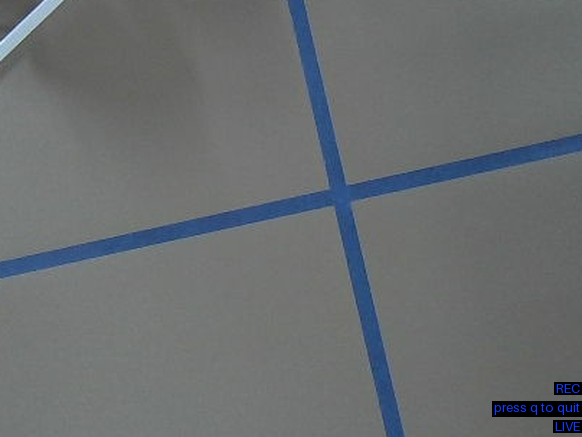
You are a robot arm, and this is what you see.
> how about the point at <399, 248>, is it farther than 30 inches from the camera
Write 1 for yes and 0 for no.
0
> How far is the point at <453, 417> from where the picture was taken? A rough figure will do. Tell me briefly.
Maybe 15 inches.
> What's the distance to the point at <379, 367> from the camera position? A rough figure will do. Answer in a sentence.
The point at <379, 367> sits about 15 inches away.
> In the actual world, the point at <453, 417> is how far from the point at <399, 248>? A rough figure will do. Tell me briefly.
About 4 inches, straight-line.
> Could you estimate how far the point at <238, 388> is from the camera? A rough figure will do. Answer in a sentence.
It's roughly 15 inches from the lens.
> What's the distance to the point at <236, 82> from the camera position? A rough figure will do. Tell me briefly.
Maybe 16 inches.
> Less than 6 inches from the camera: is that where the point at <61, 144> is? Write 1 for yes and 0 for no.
0
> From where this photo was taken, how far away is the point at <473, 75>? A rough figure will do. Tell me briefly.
About 16 inches from the camera.
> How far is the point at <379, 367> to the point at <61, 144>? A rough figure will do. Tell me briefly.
About 9 inches.
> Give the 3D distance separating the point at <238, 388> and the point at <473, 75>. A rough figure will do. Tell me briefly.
About 9 inches, straight-line.
